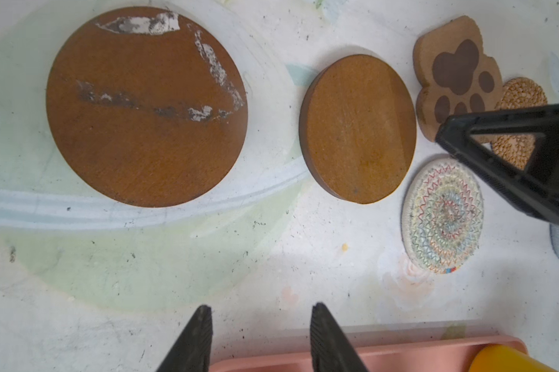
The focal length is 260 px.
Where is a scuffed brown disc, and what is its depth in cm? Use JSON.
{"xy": [147, 112], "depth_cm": 15.0}
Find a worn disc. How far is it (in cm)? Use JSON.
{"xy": [442, 207], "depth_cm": 24.5}
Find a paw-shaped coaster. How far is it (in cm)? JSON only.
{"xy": [460, 79], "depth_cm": 25.0}
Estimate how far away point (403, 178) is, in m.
0.221
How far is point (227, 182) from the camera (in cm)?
17.8
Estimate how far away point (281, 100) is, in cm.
19.1
